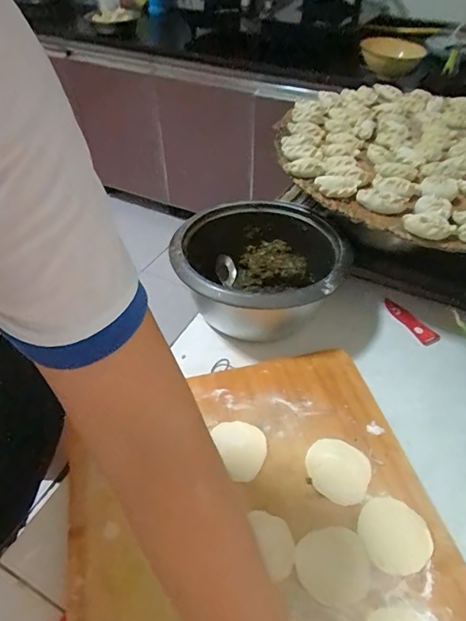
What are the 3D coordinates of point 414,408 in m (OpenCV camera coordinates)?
(0.239, 0.130, 0.565)

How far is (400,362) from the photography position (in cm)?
60.7

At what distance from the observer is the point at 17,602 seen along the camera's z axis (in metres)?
0.413

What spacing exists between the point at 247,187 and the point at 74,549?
1.606 meters

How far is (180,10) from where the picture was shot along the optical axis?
1.822 metres

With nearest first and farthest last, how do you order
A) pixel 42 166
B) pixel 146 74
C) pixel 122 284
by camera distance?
pixel 42 166
pixel 122 284
pixel 146 74

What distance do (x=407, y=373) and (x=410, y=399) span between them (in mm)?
38

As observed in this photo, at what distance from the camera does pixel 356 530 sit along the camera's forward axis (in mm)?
430

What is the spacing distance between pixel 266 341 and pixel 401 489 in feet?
0.860

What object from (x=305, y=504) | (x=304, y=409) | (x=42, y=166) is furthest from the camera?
(x=304, y=409)

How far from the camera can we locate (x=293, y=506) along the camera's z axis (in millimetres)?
450

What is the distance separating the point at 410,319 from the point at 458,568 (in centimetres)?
35.7

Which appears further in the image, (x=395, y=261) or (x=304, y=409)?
(x=395, y=261)

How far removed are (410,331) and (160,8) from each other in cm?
192.2

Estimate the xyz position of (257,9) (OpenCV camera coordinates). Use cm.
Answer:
(8.6, -106.0, 150.6)

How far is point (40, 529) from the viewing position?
45.7 cm

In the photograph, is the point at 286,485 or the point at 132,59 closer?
the point at 286,485

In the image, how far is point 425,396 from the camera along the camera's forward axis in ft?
1.858

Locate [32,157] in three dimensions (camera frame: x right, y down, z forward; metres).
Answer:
(-0.093, -0.071, 0.200)

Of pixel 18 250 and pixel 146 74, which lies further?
pixel 146 74

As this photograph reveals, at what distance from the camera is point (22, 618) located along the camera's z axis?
1.328 feet

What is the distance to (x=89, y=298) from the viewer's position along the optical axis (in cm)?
22.5

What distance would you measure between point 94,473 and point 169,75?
72.03 inches
